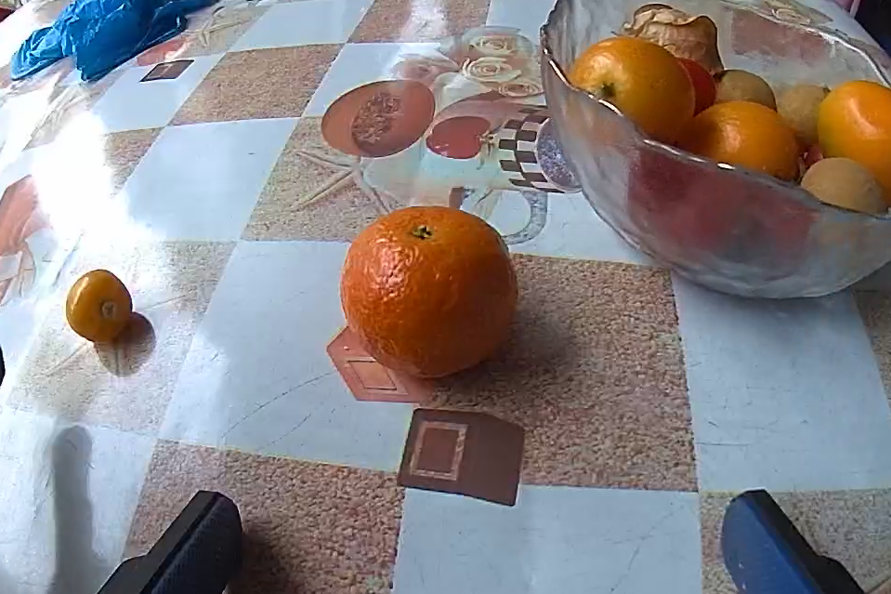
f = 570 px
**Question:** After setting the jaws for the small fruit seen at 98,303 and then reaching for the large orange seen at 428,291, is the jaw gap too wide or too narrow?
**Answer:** Too narrow

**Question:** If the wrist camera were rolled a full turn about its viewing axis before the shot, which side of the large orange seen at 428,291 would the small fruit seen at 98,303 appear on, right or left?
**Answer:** Left

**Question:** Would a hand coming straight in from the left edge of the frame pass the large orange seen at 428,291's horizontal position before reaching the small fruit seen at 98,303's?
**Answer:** No

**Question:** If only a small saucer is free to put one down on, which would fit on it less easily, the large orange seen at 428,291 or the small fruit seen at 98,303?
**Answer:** The large orange

